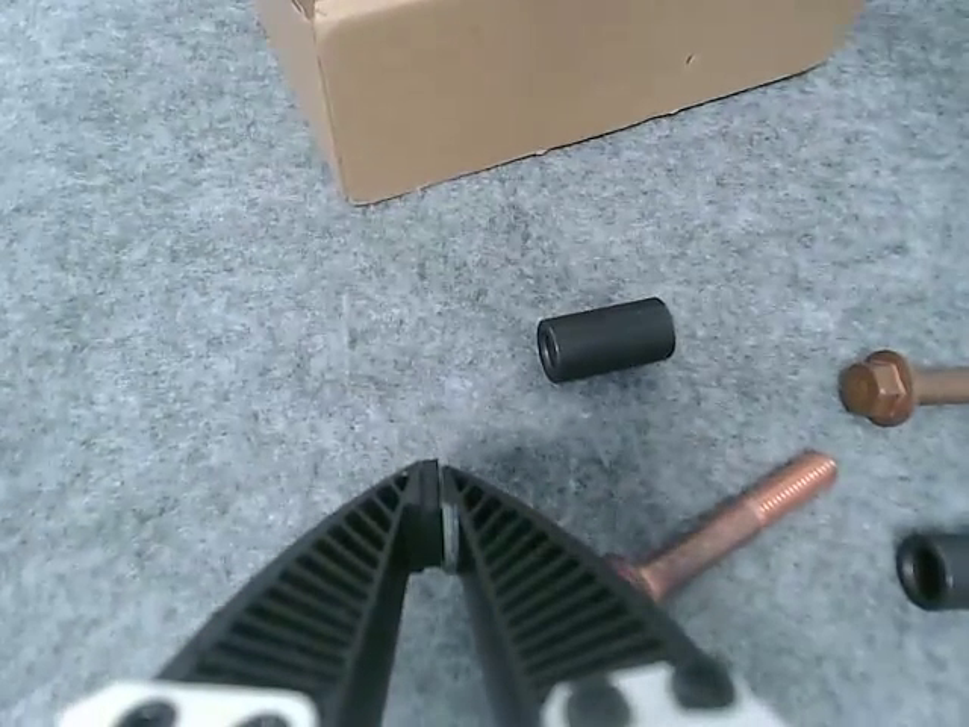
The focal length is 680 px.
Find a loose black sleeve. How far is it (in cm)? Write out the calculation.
Location: (606, 338)
Edges: (540, 353), (674, 327)
Size in the image = sqrt((674 - 540)^2 + (353 - 327)^2) = 136 px
True size: about 3.7 cm
Distance = focal length * true size / size in the image = 680 * 3.7 / 136 = 18.5 cm
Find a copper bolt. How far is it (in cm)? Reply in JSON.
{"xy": [735, 523], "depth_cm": 16.7}
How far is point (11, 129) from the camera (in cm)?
22.5
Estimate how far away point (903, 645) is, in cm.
16.6
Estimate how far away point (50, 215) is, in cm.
21.0
